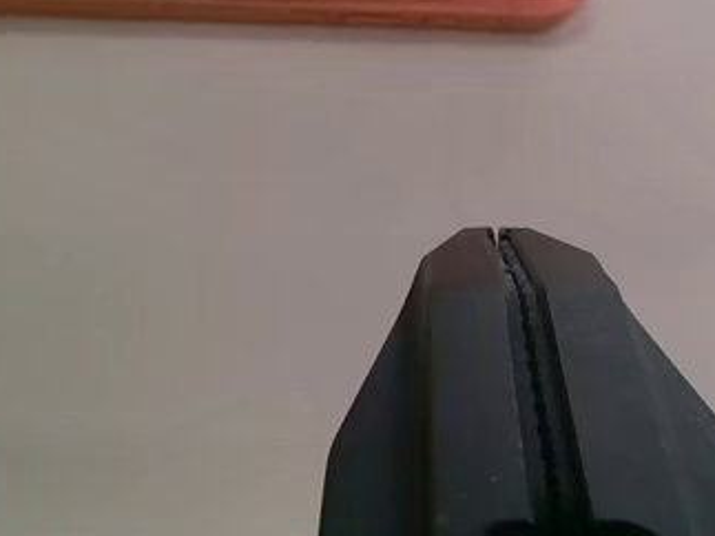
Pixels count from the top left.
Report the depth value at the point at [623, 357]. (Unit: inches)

About 2.8in

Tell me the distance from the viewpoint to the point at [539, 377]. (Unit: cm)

About 7.0cm

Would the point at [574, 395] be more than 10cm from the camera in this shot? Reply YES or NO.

NO

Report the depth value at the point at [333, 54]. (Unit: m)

About 0.167m

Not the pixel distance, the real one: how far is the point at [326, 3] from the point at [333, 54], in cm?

About 1.0cm

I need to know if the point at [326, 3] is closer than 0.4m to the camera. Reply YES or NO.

YES

